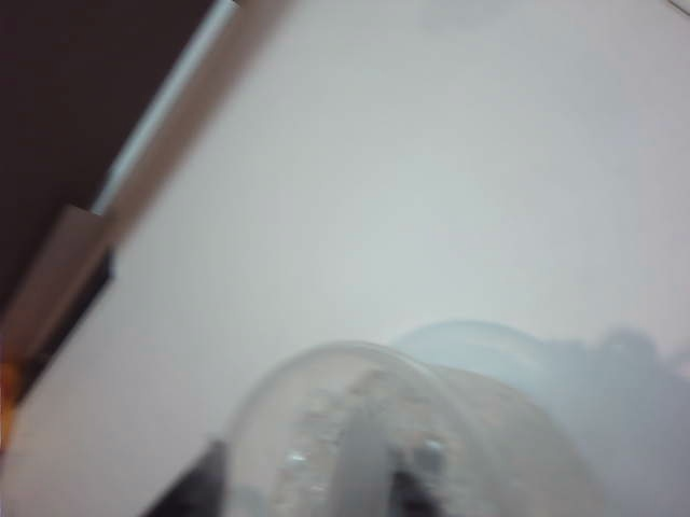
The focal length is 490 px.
The surface at (592, 37) is at a depth of 21.9 centimetres.
The camera is separated from the surface at (283, 26) by 43.2 centimetres.
The camera's distance to the surface at (331, 169) comes out to 33.4 centimetres.
